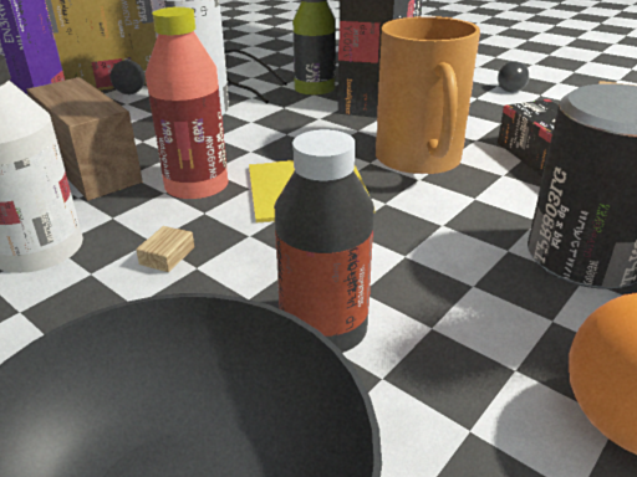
Looking at the can at [609, 183] and the ball at [127, 77], what sits nearer the lens is the can.
Looking at the block at [91, 137] and point [74, 61], what sits nearer the lens is the block at [91, 137].
Looking at point [393, 113] and point [36, 108], what sits nearer the lens is point [36, 108].
Looking at point [627, 261] and point [523, 242], what sits nearer the lens is point [627, 261].
Looking at point [125, 461] and point [42, 229], what sits nearer the lens is point [125, 461].
The 3D distance between the ball at [127, 77] and the block at [91, 137] comes to 231 millimeters.
